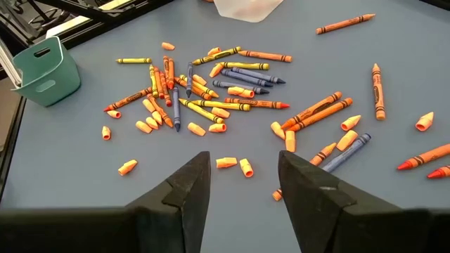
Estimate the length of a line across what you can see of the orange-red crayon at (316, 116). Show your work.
Real span ≈ 8.7 cm
Opposite edges: (290, 130), (352, 99)
Span in pixels = √((352 - 290)² + (130 - 99)²) = 69 px
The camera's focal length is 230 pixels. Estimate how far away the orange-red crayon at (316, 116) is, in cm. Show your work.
Distance from the camera = focal length × real span / span in pixels = 230 × 8.7 / 69 = 29.0 cm
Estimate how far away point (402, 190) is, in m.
0.216
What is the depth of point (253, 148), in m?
0.283
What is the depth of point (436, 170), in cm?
21.5
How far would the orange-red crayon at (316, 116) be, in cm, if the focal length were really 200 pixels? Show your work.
Distance from the camera = focal length × real span / span in pixels = 200 × 8.7 / 69 = 25.2 cm
